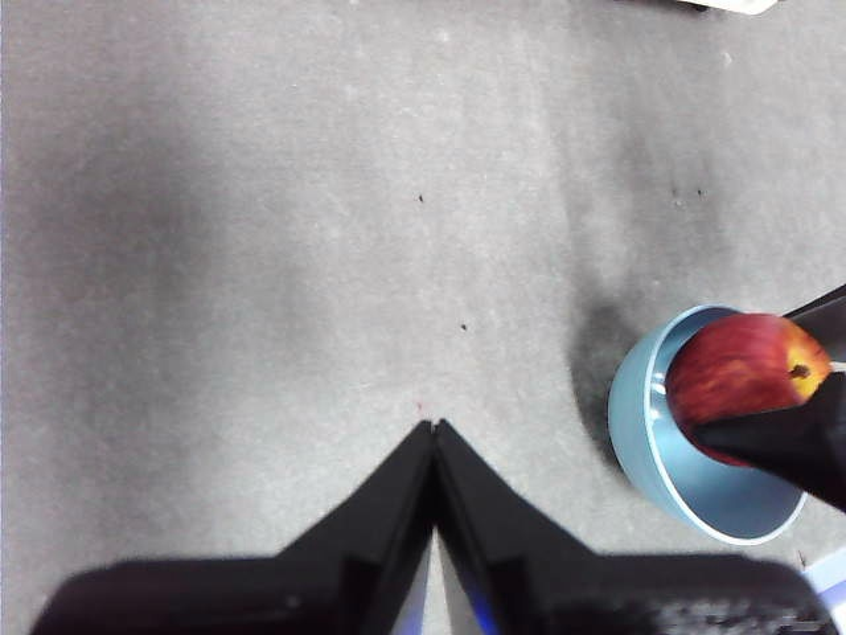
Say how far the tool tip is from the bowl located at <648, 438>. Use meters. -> 0.203
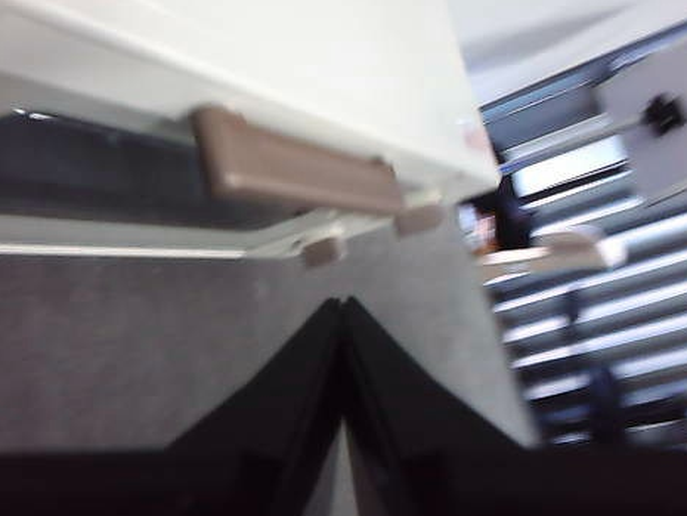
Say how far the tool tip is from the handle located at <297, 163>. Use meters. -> 0.127
